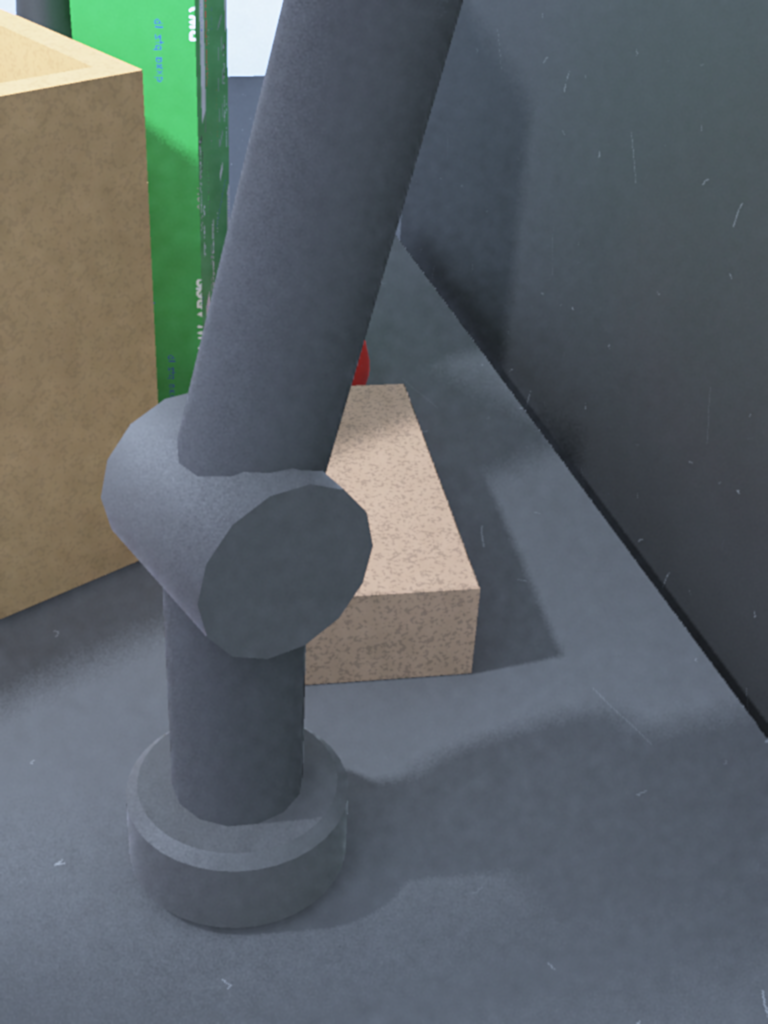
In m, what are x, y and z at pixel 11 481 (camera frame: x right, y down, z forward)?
(-0.152, -0.012, 0.570)

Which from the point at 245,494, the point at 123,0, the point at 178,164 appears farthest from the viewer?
the point at 178,164

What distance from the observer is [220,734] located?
0.439 meters

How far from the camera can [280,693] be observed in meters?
0.437

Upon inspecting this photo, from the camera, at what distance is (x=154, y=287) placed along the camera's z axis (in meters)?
0.688

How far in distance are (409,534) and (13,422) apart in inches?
6.61

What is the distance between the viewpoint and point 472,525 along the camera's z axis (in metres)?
0.680

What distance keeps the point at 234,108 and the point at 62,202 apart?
9.830 ft

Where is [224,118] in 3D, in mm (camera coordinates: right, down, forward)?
(-94, -231, 820)

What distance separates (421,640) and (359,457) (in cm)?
10.7

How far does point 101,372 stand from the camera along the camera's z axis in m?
0.576

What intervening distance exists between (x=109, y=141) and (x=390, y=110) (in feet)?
0.686

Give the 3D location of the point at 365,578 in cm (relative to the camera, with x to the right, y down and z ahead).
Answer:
(-0.7, 2.7, 56.2)

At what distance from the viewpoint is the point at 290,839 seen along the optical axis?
0.457 metres

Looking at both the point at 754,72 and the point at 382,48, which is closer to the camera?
the point at 382,48

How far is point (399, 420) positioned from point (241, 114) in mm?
2852

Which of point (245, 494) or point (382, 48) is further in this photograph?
point (245, 494)

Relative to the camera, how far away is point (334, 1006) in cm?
44.5

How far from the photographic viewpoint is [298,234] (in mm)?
364

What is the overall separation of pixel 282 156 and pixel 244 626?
131 mm

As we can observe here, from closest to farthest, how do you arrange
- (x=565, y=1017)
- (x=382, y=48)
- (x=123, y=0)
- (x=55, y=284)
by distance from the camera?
(x=382, y=48) < (x=565, y=1017) < (x=55, y=284) < (x=123, y=0)

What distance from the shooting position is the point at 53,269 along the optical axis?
53.8cm
